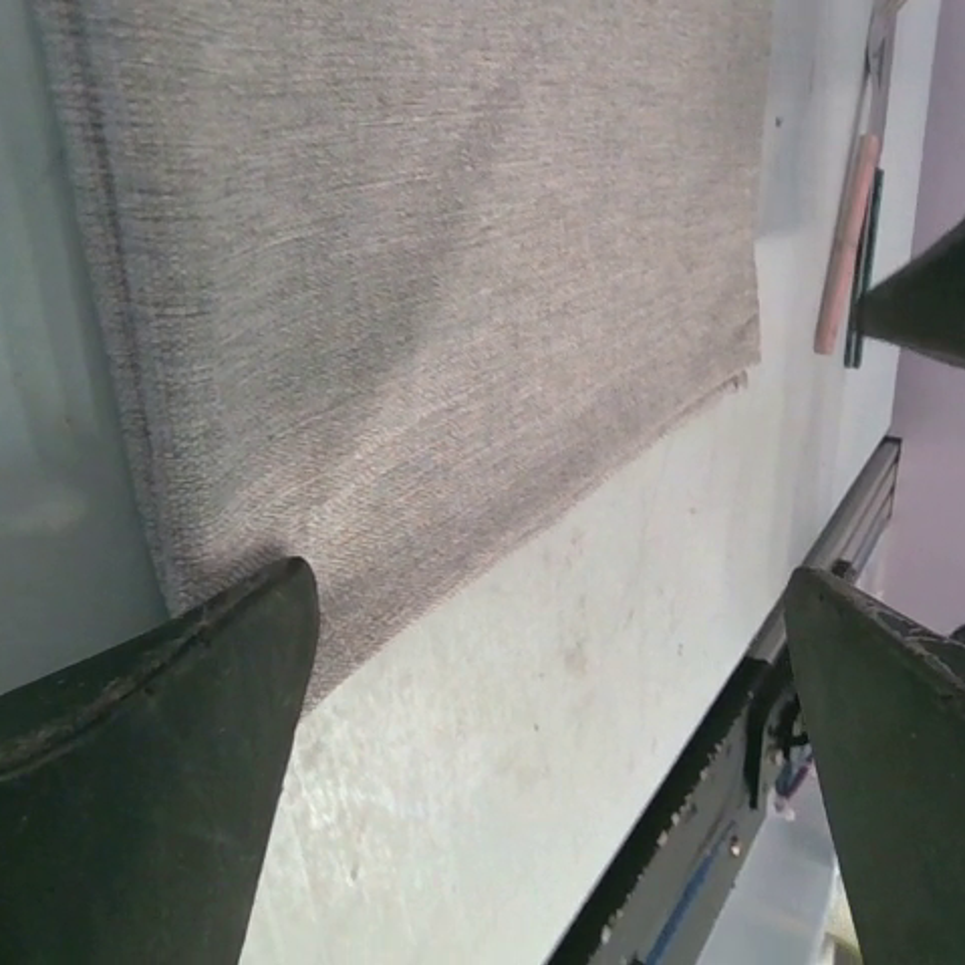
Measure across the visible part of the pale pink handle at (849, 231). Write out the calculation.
Physical size: about 11.5 cm
Opposite edges: (826, 352), (869, 133)
Size in the image = sqrt((869 - 826)^2 + (352 - 133)^2) = 223 px
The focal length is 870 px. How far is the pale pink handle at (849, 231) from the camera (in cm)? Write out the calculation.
Depth = focal length * physical size / size in the image = 870 * 11.5 / 223 = 44.9 cm
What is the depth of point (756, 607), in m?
0.446
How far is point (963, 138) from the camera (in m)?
0.657
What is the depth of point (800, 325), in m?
0.427
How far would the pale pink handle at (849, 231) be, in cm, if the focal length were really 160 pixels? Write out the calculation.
Depth = focal length * physical size / size in the image = 160 * 11.5 / 223 = 8.3 cm
